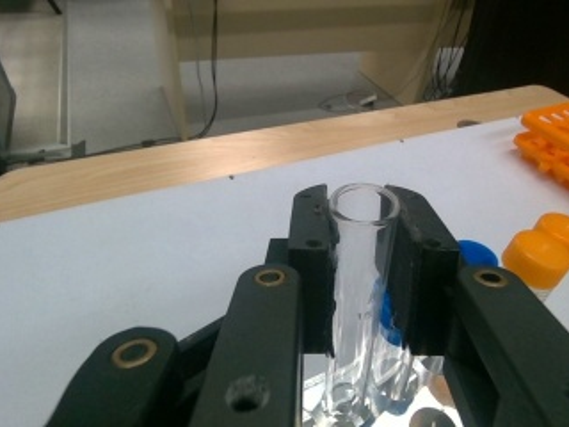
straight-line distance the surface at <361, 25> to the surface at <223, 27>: 23 in
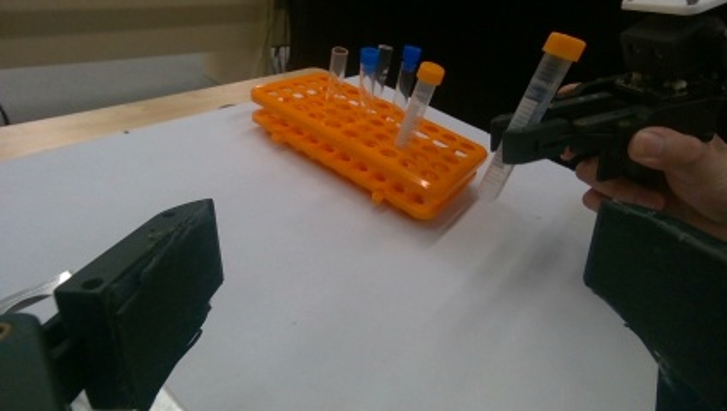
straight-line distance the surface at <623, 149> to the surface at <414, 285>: 7 in
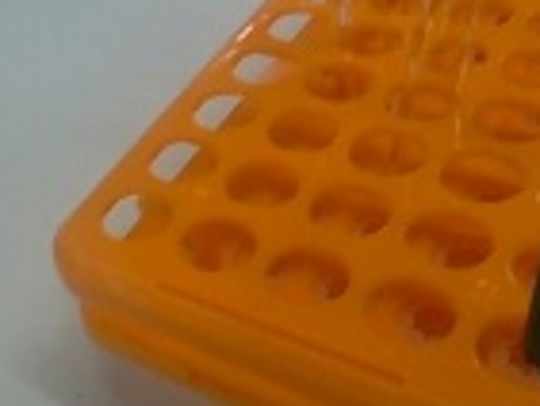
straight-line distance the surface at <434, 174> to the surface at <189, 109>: 3 in
